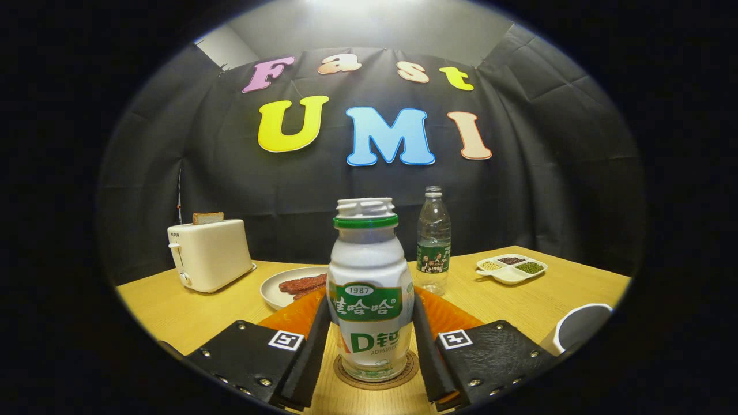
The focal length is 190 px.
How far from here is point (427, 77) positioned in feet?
2.324

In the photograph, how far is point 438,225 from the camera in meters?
0.292

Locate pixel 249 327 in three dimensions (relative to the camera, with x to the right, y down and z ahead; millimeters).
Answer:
(-62, 64, 61)

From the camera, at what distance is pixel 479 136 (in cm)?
72.5

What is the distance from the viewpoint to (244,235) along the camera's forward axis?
424 mm

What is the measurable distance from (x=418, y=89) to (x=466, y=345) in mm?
1016

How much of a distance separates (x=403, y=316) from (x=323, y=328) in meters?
0.049

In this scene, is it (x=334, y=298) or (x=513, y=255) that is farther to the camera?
(x=513, y=255)

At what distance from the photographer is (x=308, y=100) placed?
64.4 centimetres

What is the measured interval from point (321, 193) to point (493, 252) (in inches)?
25.70

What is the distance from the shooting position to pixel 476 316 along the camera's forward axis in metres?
0.213

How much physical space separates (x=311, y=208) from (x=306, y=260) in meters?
0.219

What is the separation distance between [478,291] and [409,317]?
0.904 ft

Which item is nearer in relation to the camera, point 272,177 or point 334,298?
point 334,298

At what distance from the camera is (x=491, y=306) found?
232 millimetres

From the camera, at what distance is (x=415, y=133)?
27.48 inches

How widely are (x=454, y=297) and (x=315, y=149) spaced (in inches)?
26.99

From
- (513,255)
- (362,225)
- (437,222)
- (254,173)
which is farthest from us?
(254,173)

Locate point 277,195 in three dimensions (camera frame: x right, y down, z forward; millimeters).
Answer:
(-360, -81, 629)

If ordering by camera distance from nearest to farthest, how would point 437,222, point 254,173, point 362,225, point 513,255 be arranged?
point 362,225, point 437,222, point 513,255, point 254,173

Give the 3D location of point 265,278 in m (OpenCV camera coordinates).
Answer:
(-0.276, 0.183, 0.395)

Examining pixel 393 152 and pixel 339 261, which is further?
pixel 393 152

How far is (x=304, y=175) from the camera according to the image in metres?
0.644
